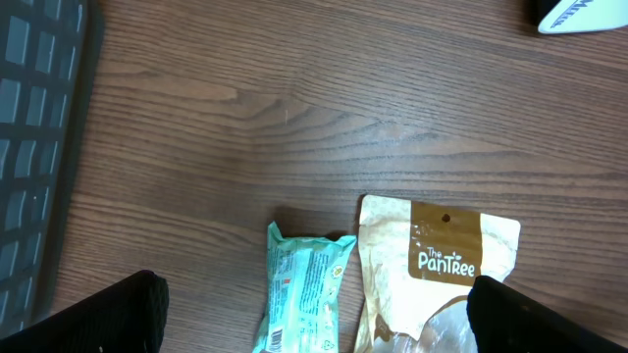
Which direction, left or right from the camera's perspective, does the teal packet @ x=306, y=261 travel if someone pushes it directly toward the PanTree pouch @ x=430, y=245? right
If this photo were printed across a two-page spread, which page would the PanTree pouch @ x=430, y=245 be on, right or left? right
